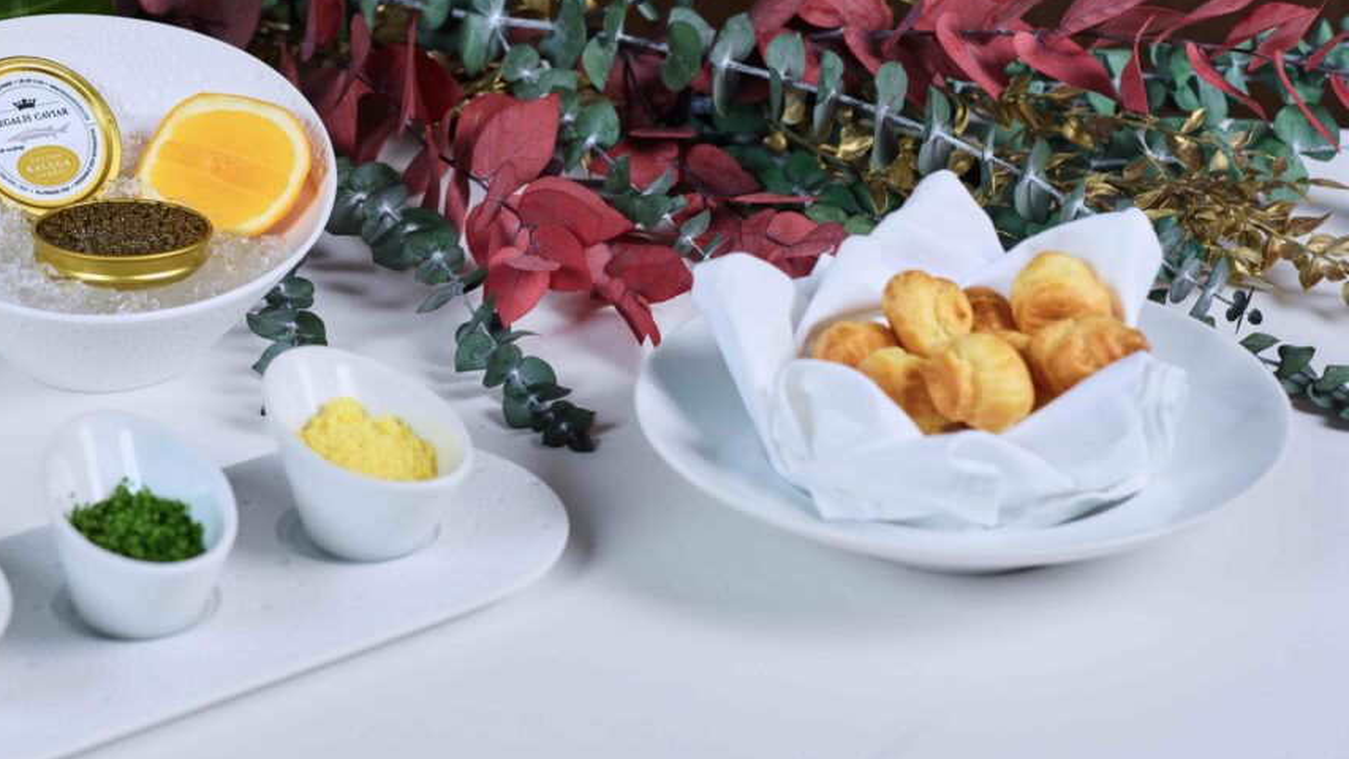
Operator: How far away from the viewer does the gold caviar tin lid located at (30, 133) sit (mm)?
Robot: 1019 mm, roughly.
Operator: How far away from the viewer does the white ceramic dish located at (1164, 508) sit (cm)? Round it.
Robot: Roughly 83 cm from the viewpoint.
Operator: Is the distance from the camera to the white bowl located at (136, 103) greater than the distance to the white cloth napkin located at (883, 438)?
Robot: yep
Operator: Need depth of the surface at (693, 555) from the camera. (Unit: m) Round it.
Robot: About 0.87 m.
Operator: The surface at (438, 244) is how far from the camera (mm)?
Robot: Looks like 1018 mm.
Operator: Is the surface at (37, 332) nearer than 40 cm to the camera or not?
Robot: nope
